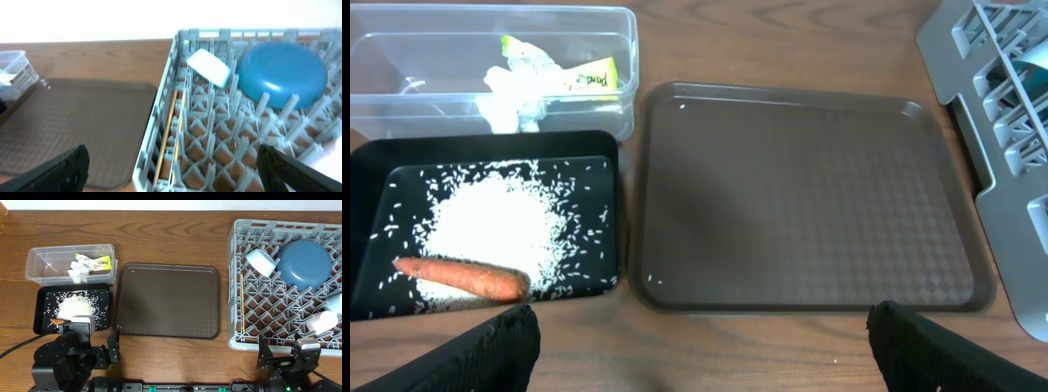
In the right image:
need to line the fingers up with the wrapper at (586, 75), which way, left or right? Left
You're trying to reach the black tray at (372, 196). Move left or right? Left
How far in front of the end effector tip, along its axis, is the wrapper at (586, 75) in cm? 41.0 cm
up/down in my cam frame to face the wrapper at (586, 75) Up
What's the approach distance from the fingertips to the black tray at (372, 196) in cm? 26.4 cm
